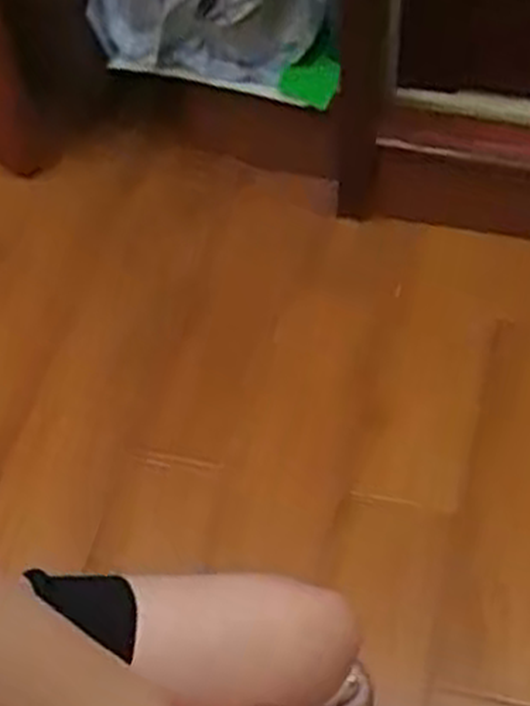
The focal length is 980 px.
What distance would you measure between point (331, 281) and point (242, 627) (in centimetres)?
98.1

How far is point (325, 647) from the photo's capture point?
0.626 m

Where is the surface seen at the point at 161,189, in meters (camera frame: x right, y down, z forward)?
(-0.162, -0.254, 1.658)

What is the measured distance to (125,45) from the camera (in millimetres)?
1607

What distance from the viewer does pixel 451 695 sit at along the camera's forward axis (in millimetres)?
1106

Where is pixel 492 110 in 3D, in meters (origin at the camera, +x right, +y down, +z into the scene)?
(0.336, -0.348, 1.493)

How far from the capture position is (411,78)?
150.4 centimetres

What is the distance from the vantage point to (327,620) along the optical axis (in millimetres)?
627

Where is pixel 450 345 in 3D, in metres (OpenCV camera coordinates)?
(0.276, -0.009, 1.467)

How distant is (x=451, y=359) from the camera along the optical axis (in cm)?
146.4

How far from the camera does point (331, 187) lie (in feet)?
5.055

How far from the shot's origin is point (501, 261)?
147.0 cm

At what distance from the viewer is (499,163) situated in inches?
57.20
